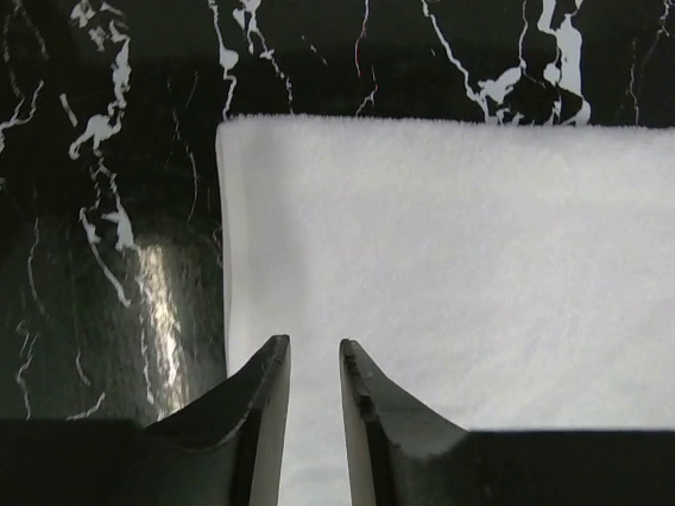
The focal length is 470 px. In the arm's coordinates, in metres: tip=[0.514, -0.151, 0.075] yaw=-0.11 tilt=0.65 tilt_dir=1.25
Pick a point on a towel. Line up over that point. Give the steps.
Towel: at (510, 267)
Where the gripper would land: (294, 301)
Gap right in the picture ≈ 0.101 m
Gap up in the picture ≈ 0.014 m
Picture right, in the arm's axes = (cos(yaw), sin(yaw)) = (cos(-0.11), sin(-0.11)) = (0.994, -0.110)
Picture up, in the arm's axes = (-sin(yaw), cos(yaw)) = (0.110, 0.994)
Move = gap right × picture right + gap up × picture up = 0.101 × (0.994, -0.110) + 0.014 × (0.110, 0.994) = (0.102, 0.003) m
Goal = tip + move = (0.514, -0.151) + (0.102, 0.003) = (0.616, -0.148) m
Length of the move = √(0.102² + 0.003²) = 0.102 m
Lined up already (within 0.02 m)? 0.102 ≥ 0.02, so no
